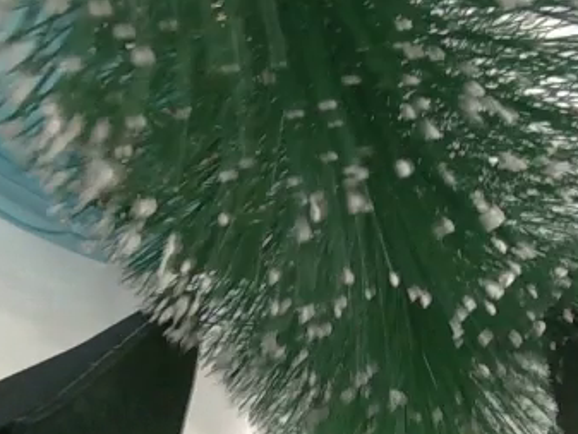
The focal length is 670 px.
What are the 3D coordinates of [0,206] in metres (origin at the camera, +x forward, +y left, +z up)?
(0.305, 0.124, 0.004)

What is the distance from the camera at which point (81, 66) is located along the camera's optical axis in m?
0.09

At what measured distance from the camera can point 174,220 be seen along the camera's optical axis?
0.10 metres

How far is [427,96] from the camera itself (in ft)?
0.28

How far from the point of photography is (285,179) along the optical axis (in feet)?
0.30

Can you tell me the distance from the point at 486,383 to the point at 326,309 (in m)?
0.03

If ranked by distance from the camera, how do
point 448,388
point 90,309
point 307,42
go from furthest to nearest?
point 90,309 > point 448,388 > point 307,42

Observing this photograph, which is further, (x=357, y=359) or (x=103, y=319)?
(x=103, y=319)

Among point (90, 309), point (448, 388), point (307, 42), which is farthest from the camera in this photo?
point (90, 309)

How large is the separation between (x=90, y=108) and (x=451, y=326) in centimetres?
5.8

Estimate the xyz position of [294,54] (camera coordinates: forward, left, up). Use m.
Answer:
(0.083, -0.001, 0.020)

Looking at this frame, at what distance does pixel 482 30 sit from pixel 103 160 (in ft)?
0.17

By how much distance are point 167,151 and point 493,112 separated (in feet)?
0.15

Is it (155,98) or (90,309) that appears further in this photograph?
(90,309)

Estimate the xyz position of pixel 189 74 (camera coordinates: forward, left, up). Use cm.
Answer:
(8.4, 1.2, 1.7)

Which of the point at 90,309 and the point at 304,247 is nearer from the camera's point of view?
the point at 304,247

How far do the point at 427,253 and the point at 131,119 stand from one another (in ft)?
0.14

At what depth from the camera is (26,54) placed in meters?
0.08

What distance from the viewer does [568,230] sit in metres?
0.10

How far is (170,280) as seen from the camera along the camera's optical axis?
10.1 centimetres

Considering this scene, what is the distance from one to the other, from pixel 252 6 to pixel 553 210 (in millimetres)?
53

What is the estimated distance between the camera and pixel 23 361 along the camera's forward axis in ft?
1.17

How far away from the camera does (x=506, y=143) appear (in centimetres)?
9.3
